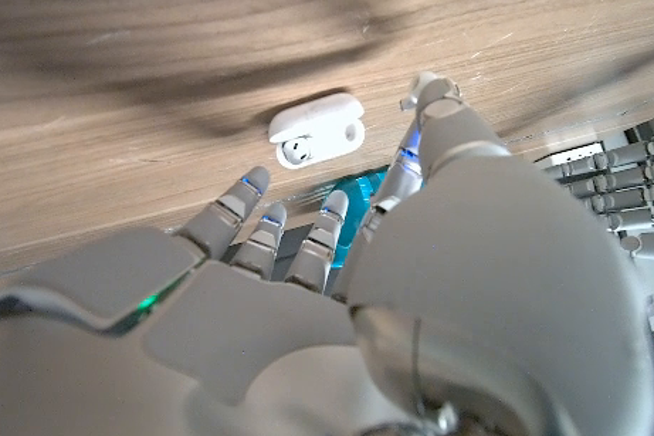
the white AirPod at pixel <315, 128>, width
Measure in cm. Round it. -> about 4 cm
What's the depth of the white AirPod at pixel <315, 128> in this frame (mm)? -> about 197 mm
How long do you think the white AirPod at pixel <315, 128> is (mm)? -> about 58 mm
